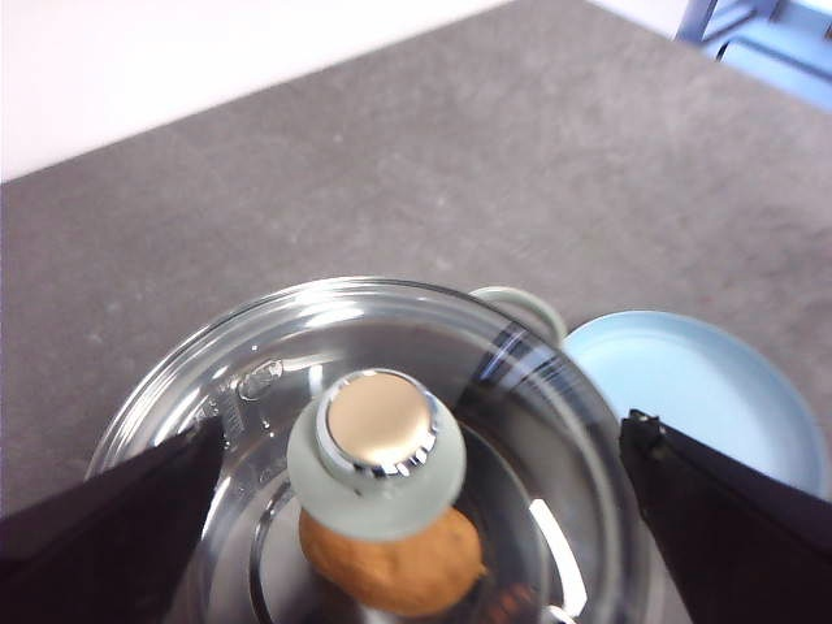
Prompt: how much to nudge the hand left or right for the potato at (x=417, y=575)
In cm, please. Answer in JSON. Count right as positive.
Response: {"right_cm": -0.4}

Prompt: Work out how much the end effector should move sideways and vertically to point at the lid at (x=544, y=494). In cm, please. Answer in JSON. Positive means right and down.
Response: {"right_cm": 6.2, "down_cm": 12.8}

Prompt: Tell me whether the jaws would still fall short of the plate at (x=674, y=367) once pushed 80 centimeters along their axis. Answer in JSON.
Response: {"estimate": false}

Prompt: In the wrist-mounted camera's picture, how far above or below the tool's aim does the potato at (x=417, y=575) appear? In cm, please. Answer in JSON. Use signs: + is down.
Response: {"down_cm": 14.0}

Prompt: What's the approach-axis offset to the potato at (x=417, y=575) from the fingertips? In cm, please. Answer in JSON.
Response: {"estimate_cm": 10.1}

